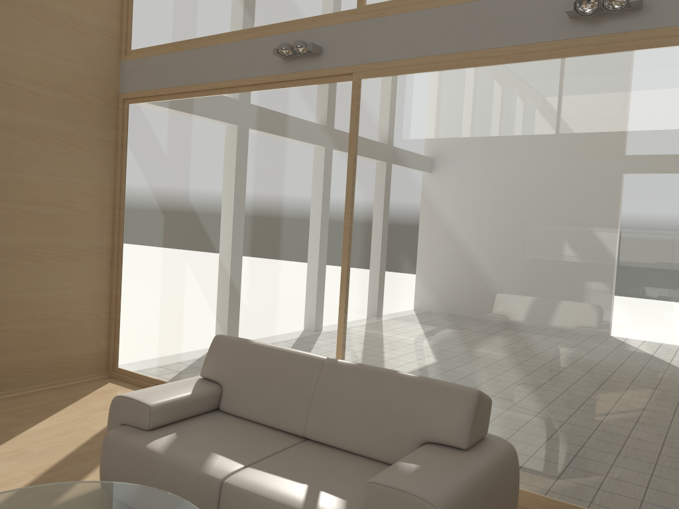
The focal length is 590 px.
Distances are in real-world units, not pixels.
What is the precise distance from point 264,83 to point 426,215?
1.74m

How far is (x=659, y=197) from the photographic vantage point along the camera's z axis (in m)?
3.04

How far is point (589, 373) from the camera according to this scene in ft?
10.6

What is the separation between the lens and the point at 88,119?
5305mm

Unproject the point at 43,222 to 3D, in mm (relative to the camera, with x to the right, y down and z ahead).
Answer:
(-2536, -275, 5036)

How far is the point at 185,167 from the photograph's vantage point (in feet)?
16.7

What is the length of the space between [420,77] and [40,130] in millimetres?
3256

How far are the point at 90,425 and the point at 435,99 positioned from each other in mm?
3386

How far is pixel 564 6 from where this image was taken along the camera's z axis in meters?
3.30

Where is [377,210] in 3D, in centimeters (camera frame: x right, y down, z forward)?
(26, -30, 398)

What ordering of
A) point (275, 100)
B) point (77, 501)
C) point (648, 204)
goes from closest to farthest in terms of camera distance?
point (77, 501) < point (648, 204) < point (275, 100)

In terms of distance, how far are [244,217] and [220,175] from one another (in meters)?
0.44

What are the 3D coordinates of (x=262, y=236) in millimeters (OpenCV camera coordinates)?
(-598, -137, 4592)

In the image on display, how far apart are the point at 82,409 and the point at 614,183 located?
4.16 metres

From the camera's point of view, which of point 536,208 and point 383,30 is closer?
point 536,208

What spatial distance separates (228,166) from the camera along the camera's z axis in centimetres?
480

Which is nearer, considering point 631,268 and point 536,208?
point 631,268

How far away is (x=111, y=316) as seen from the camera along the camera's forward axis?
564 cm

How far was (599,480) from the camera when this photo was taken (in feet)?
10.6

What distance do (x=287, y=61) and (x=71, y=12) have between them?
7.07 feet

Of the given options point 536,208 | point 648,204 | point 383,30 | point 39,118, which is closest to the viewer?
point 648,204

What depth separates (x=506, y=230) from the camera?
3492mm

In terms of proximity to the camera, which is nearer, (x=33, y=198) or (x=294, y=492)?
(x=294, y=492)
